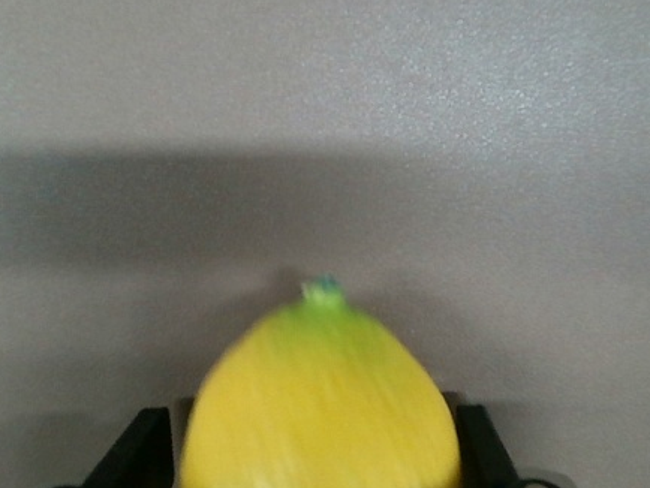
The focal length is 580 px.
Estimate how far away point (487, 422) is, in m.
0.142
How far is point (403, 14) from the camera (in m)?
0.139
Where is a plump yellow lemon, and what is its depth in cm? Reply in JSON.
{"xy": [321, 463], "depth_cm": 11.0}
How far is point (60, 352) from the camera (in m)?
0.147
